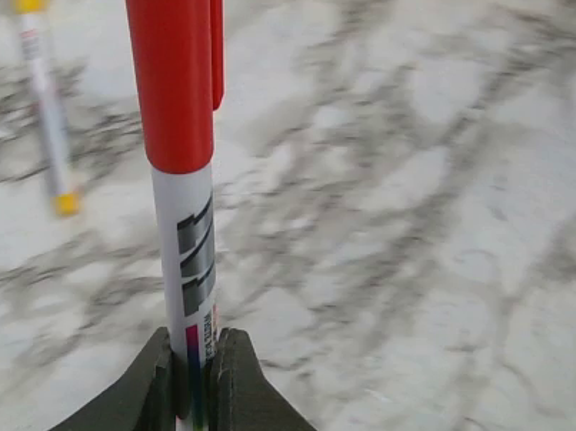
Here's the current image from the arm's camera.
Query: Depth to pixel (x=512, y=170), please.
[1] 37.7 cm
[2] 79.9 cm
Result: 1
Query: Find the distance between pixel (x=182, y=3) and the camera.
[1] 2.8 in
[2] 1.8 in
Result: 1
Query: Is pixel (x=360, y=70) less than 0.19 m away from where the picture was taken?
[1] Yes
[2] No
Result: 2
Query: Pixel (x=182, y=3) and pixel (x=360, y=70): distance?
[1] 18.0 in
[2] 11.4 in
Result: 2
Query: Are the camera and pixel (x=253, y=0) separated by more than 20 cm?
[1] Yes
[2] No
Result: 1
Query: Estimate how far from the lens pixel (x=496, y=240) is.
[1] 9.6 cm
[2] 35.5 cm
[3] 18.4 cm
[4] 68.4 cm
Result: 2
